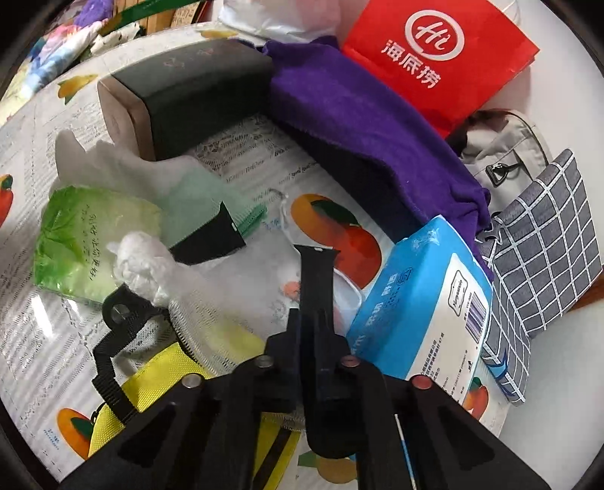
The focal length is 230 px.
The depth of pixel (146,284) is 2.9 in.
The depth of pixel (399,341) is 3.9 in.
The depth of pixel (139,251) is 2.9 in.
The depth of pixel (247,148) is 6.7 in.
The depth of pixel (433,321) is 4.2 in.
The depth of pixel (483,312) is 5.1 in.
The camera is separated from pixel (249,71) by 4.9 in.
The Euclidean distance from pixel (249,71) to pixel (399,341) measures 7.7 in.
